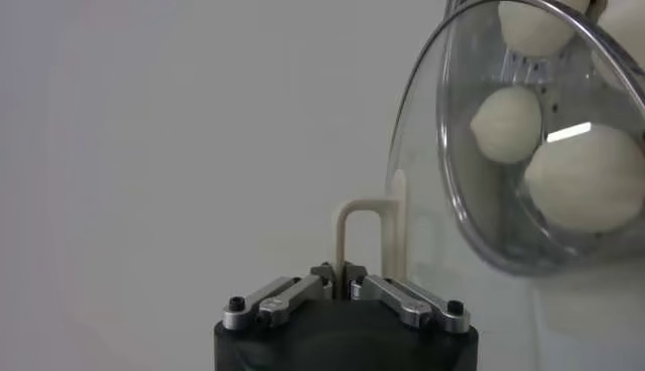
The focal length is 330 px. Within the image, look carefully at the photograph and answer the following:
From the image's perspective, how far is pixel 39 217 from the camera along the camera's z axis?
0.58m

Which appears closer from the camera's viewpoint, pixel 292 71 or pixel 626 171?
pixel 626 171

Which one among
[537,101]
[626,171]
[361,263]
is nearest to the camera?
[626,171]

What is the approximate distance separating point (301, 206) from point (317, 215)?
0.03 metres

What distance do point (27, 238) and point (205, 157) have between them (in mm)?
338

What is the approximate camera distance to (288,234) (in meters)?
0.57

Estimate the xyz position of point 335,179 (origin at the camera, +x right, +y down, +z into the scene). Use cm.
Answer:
(1.9, -1.2, 58.1)

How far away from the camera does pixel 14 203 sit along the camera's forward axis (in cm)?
57.8

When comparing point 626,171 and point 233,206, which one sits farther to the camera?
point 233,206

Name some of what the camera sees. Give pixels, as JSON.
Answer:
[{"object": "glass", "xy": [464, 152]}]

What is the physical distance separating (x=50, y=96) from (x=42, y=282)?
1.087 feet

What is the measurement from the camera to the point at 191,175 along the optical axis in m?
0.58

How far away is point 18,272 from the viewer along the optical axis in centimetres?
56.7

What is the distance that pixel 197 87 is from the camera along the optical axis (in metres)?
0.59

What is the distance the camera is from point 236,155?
23.26 inches

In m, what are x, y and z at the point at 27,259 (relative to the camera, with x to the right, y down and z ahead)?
(-0.514, 0.126, 0.569)

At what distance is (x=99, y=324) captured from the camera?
1.827 ft
